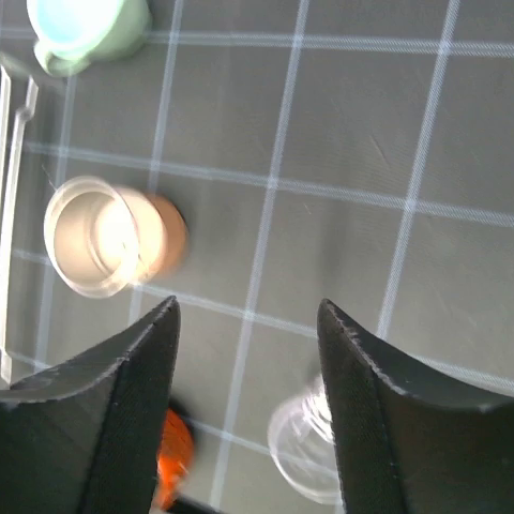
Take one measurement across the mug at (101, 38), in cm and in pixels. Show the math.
Actual size ≈ 8.5 cm
Endpoints: (38, 38), (146, 38)
Size in pixels = 146 - 38 = 108 px
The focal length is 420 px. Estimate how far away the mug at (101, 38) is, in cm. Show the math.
Distance from the camera = focal length * actual size / size in pixels = 420 * 8.5 / 108 = 33.1 cm
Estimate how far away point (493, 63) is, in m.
0.273
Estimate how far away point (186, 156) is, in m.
0.354
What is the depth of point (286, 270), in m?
0.331
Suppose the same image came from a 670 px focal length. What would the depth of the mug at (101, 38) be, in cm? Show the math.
Distance from the camera = focal length * actual size / size in pixels = 670 * 8.5 / 108 = 52.7 cm
